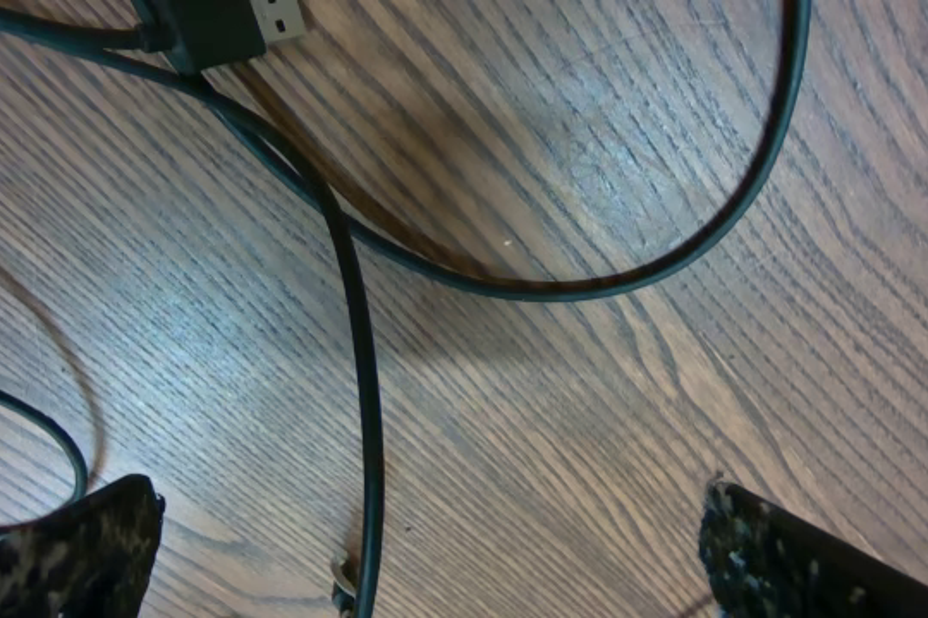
If the hand keeps moving straight where it points, how far until the fingertips are level with the USB plug at (236, 26)? In mm, please. Roughly is fine.
61 mm
gripper to the USB plug at (236, 26): go left or go right?
left
Looking through the gripper camera, what's the vertical distance between the gripper's aim line and the USB plug at (236, 26)? In mm, please. Roughly is fine.
74 mm up
